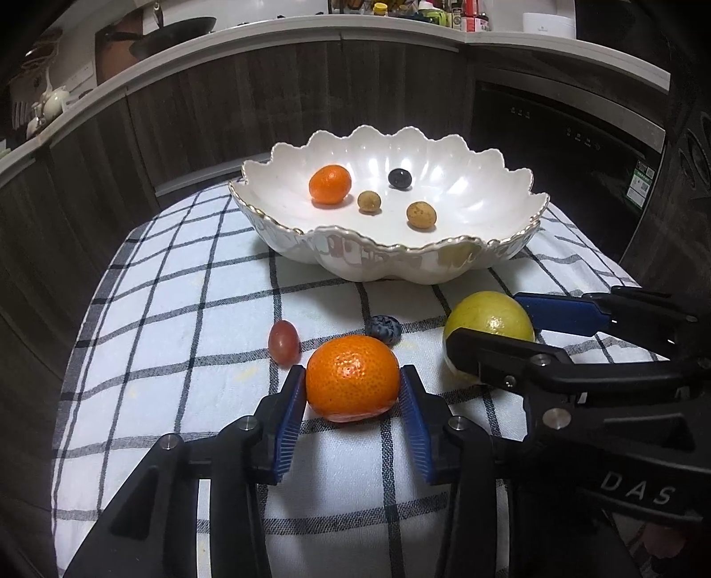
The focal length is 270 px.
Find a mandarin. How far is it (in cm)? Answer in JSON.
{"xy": [353, 378], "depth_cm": 10.5}
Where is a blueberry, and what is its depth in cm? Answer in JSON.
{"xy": [383, 329], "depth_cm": 15.8}
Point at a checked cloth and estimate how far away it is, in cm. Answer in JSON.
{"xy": [178, 356], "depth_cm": 15.9}
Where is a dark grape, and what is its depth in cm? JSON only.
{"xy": [399, 178], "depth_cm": 28.8}
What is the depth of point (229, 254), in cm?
23.6
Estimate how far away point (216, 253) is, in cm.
23.8
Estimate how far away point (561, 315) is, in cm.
10.6
